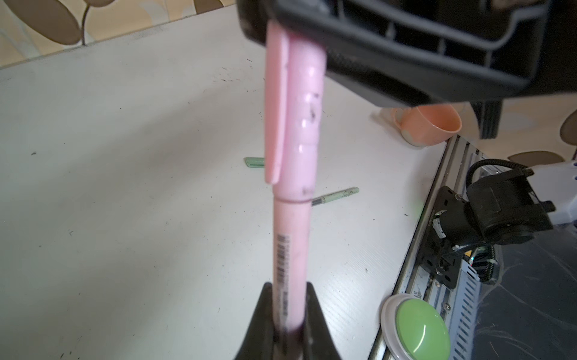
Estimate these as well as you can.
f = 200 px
Input: How far does the point at (502, 268) lie from the point of view of this shot? Tell me briefly.
Output: About 383mm from the camera.
Input: Judging by depth only, is the point at (351, 287) nearer to the viewer than the point at (138, 247)?
Output: No
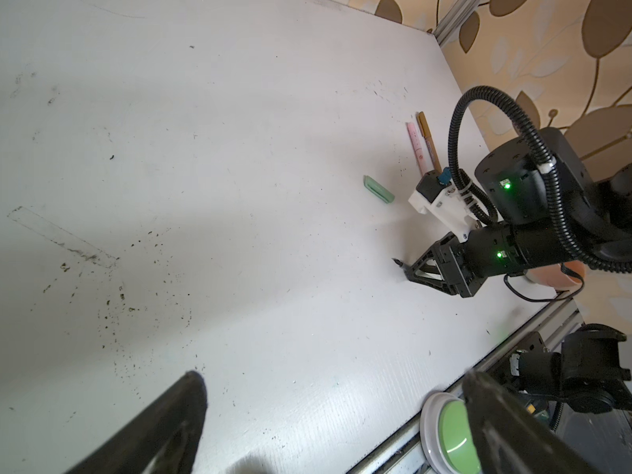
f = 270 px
Input: How far does the point at (254, 162) lie from the point of view of this shot? Tell me briefly.
Output: About 356mm from the camera.
Input: Judging by depth only, is the point at (631, 78) nearer to the viewer than the point at (205, 173)?
Output: No
